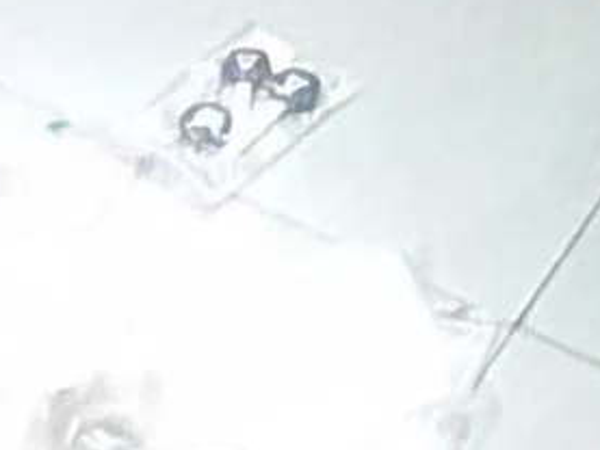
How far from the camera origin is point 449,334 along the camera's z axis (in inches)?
31.02

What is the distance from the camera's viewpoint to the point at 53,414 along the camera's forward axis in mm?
725

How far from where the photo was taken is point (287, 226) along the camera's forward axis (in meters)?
0.84

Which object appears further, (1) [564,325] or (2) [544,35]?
(2) [544,35]

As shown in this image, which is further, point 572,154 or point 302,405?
point 572,154

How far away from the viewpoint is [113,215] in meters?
0.85

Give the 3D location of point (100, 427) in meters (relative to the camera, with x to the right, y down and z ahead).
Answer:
(-0.100, 0.102, 0.729)

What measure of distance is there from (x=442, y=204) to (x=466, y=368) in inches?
4.35

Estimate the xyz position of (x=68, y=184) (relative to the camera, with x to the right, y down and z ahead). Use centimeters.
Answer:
(-13.9, -2.4, 87.0)

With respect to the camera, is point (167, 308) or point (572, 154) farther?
point (572, 154)

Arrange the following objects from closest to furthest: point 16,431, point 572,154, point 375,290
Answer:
point 16,431
point 375,290
point 572,154

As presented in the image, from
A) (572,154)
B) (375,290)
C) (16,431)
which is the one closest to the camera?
(16,431)

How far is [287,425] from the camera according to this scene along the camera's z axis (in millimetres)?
754

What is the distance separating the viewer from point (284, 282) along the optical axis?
0.81 m

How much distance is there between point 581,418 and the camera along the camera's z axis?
0.76m

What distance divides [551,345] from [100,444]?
24.7 cm

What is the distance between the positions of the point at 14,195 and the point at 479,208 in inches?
10.81

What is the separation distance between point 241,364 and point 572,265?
19.7cm

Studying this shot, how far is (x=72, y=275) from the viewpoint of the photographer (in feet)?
2.68

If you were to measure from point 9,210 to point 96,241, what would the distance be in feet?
0.20

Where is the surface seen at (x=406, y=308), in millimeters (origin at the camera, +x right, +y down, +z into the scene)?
(57, 45, 795)

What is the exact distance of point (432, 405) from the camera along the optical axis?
757mm

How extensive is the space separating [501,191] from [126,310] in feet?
0.76
